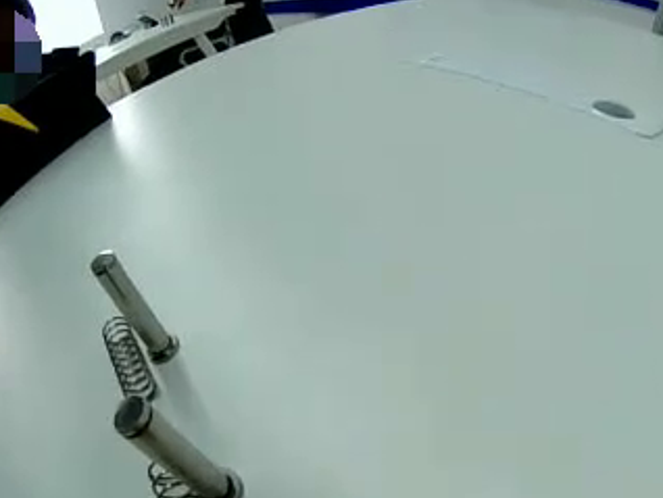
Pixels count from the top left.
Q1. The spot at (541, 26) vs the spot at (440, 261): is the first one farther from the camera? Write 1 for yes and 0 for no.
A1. 1

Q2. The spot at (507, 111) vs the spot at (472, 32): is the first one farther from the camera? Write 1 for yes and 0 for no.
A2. 0

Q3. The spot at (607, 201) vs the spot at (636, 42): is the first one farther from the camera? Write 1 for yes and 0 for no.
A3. 0

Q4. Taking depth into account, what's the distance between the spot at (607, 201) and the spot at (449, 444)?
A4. 17.6 centimetres

